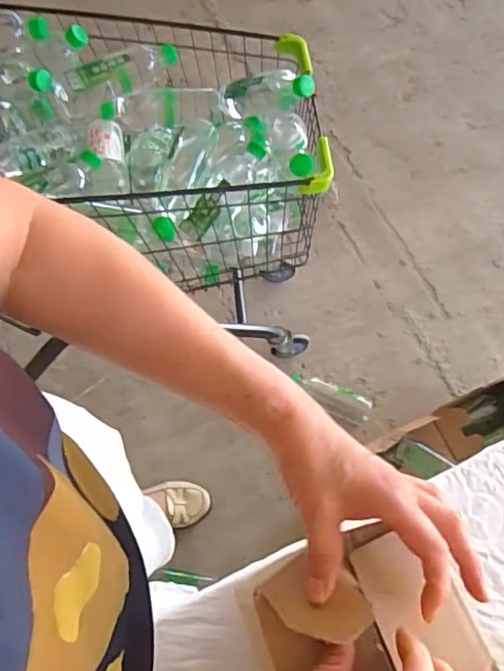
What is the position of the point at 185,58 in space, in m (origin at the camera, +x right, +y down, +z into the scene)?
(-0.113, -0.488, 0.971)

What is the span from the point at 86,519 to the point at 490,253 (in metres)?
1.511

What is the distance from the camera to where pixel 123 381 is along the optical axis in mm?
1453

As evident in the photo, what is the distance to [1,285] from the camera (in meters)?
0.364

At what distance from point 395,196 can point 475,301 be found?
384mm

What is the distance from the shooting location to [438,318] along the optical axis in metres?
1.515

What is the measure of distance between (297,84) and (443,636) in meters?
0.736

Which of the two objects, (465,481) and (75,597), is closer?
(75,597)

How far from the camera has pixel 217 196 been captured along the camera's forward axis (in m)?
0.858

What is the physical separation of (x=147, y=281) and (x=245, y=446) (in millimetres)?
1029

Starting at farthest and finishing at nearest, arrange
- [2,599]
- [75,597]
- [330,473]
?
1. [330,473]
2. [75,597]
3. [2,599]

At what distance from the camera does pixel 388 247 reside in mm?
1613

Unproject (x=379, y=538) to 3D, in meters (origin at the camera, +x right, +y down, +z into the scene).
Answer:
(0.090, 0.138, 0.413)

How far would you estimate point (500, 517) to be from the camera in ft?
2.081

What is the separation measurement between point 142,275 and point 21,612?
19.2cm

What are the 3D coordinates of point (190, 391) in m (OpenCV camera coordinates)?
(-0.039, 0.034, 0.389)

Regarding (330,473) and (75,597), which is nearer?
(75,597)

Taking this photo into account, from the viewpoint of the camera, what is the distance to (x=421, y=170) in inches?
67.00

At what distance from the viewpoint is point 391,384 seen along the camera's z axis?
1405 mm

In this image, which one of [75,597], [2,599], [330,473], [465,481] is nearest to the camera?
[2,599]

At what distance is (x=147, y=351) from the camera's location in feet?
1.260

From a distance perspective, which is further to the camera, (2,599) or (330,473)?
(330,473)

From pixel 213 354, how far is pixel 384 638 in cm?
20.9
